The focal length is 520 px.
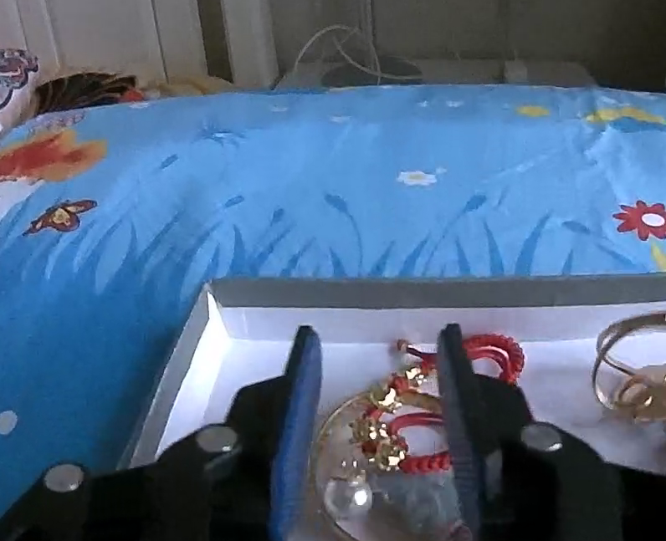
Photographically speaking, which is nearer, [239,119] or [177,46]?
[239,119]

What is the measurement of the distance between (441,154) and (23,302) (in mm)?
250

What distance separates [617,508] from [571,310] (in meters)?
0.126

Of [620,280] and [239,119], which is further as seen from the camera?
[239,119]

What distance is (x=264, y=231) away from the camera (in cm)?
25.9

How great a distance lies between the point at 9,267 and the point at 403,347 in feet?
0.743

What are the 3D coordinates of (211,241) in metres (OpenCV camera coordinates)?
(-0.062, -0.014, 0.257)

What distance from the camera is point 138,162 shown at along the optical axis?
314mm

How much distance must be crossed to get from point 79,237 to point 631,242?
0.293 meters

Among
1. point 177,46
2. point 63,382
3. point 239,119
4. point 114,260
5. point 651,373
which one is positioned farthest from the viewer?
point 177,46

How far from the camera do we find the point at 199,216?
10.64 inches

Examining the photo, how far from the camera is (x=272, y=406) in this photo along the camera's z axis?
8.8 cm

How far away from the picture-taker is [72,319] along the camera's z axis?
224 mm

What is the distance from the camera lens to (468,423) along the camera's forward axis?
0.083m

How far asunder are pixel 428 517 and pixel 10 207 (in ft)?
1.022

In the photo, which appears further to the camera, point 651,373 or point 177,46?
point 177,46

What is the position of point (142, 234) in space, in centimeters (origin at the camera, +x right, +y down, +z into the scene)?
(-10.2, -1.7, 26.3)

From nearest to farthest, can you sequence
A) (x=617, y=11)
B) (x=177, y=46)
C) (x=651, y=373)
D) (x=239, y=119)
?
1. (x=651, y=373)
2. (x=239, y=119)
3. (x=617, y=11)
4. (x=177, y=46)

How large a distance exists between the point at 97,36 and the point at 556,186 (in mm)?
886

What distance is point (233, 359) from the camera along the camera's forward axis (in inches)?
7.44

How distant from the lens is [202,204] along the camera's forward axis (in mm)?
278

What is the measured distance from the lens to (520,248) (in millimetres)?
230

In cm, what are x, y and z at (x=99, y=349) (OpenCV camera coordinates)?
(-10.4, 3.7, 21.1)
